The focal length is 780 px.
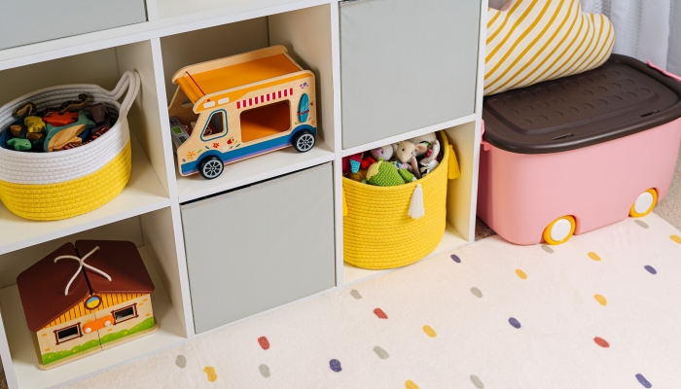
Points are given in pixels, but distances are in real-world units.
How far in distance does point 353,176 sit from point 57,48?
0.72 metres

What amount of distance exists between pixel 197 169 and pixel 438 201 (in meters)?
0.59

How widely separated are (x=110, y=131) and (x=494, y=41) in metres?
0.89

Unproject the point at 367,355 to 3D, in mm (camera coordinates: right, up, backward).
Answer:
(55, -332, -1604)

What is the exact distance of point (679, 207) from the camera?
6.59 feet

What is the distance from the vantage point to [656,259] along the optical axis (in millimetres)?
1837

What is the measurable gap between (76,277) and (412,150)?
2.52ft

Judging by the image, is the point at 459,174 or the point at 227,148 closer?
the point at 227,148

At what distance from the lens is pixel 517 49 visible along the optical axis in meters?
1.81

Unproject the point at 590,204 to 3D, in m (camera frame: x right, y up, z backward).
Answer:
(0.60, -0.02, -1.88)

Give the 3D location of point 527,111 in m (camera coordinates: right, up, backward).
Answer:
(0.44, 0.20, -1.83)

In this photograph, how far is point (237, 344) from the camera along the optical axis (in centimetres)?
164

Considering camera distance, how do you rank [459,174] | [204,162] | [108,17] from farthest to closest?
1. [459,174]
2. [204,162]
3. [108,17]

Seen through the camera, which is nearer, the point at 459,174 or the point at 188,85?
the point at 188,85

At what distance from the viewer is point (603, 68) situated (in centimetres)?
199

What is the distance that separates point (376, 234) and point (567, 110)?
1.78 feet

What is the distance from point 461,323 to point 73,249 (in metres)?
0.85

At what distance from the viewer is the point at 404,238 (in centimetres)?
178

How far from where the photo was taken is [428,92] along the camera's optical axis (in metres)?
1.63

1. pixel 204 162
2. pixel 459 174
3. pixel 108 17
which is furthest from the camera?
pixel 459 174

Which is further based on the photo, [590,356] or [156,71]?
[590,356]

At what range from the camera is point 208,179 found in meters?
1.51

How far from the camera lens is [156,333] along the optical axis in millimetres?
1660
